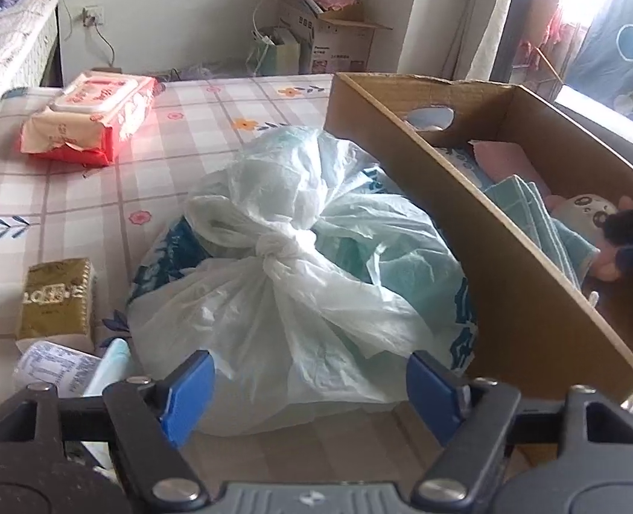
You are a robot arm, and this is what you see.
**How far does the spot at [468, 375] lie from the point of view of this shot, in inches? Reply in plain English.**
The depth of the spot at [468, 375] is 12.5 inches.

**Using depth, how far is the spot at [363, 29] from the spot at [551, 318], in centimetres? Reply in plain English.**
The 3D distance between the spot at [363, 29] and the spot at [551, 318] comes to 179.6 centimetres.

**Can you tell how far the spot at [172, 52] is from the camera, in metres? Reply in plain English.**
The spot at [172, 52] is at a depth of 1.803 metres.

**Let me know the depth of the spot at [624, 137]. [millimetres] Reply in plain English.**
The spot at [624, 137] sits 1104 millimetres from the camera.

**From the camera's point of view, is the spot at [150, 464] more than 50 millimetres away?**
yes

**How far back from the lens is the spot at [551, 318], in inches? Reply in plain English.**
In camera coordinates, the spot at [551, 318] has a depth of 9.6 inches.

